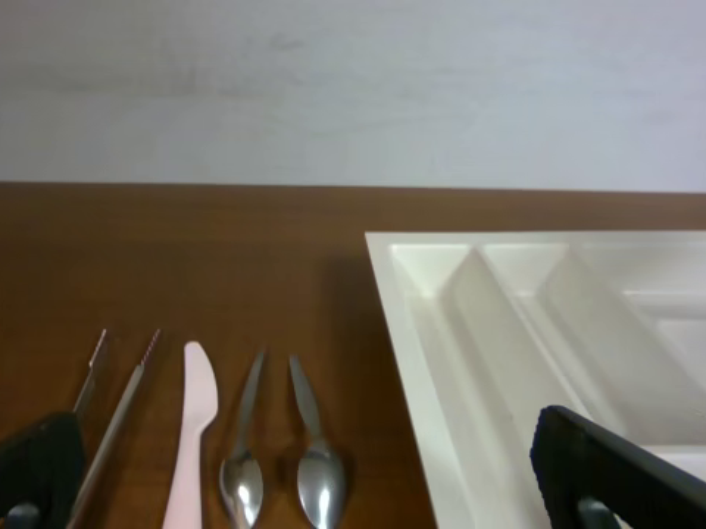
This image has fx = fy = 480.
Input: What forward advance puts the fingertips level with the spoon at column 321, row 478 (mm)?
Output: 108 millimetres
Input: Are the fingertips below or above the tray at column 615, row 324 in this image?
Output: Below
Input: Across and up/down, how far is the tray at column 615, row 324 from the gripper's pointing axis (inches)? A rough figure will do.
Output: 9 inches to the right; 5 inches down
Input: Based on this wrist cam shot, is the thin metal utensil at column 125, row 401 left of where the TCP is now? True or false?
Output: True
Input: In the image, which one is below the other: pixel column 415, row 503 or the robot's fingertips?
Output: Pixel column 415, row 503
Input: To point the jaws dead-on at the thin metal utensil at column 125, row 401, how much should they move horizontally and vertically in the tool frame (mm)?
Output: 122 millimetres to the left; 146 millimetres down
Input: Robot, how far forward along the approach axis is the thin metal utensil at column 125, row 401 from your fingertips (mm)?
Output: 171 millimetres
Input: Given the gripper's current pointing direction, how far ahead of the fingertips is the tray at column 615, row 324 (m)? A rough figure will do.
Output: 0.22 metres
